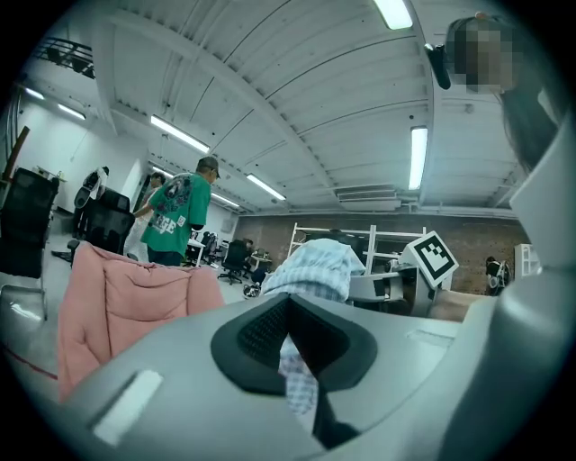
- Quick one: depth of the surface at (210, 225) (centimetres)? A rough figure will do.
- It's roughly 474 cm from the lens.
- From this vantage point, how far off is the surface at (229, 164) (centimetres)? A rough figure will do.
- It's about 329 cm away.
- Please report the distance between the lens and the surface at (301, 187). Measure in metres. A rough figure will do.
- Depth: 3.74 m.
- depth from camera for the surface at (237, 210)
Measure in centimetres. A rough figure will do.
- Looks like 540 cm.
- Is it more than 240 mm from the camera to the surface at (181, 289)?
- yes
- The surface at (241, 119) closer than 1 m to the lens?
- no
